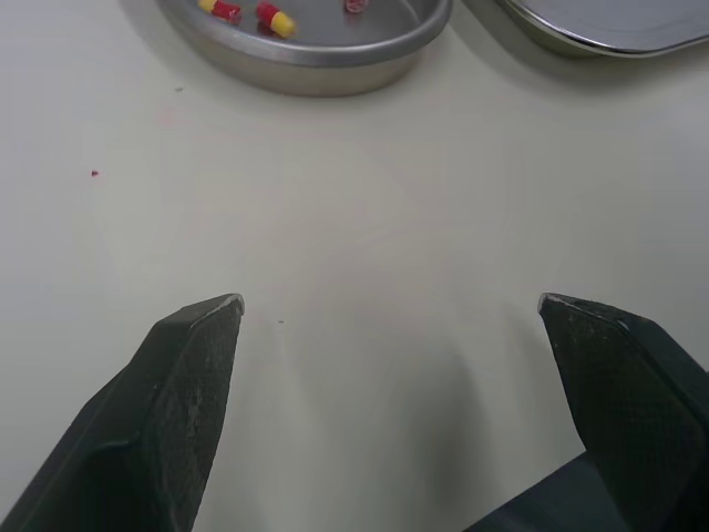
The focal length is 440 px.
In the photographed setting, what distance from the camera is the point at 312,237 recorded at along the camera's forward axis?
12.9cm

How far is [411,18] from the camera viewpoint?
16.9 cm

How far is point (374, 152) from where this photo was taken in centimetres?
14.6

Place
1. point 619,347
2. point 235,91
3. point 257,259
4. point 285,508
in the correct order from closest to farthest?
point 619,347, point 285,508, point 257,259, point 235,91

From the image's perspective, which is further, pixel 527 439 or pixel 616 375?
pixel 527 439

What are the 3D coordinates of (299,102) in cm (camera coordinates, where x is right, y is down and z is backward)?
(-2.0, -5.5, -14.9)

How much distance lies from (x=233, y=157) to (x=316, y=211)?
0.101 feet

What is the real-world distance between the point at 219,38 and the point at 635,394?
0.147 m

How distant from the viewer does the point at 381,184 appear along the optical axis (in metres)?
0.142

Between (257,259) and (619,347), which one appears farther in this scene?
(257,259)

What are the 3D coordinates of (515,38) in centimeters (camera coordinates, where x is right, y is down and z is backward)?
(6.7, -9.5, -18.4)

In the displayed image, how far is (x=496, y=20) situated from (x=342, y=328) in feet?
0.499

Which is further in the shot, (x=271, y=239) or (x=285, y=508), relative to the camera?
(x=271, y=239)

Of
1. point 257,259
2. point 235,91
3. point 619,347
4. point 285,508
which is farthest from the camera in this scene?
point 235,91

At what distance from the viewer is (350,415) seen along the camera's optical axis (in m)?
0.110

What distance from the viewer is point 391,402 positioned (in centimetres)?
11.3

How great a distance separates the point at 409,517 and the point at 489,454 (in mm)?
26

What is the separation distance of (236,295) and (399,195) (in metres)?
0.063

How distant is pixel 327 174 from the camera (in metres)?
0.139

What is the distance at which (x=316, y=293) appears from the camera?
0.400 feet

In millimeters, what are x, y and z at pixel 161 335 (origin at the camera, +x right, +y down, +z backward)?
(-32, 12, -72)

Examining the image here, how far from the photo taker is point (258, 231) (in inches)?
4.98

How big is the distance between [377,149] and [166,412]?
4.31 inches
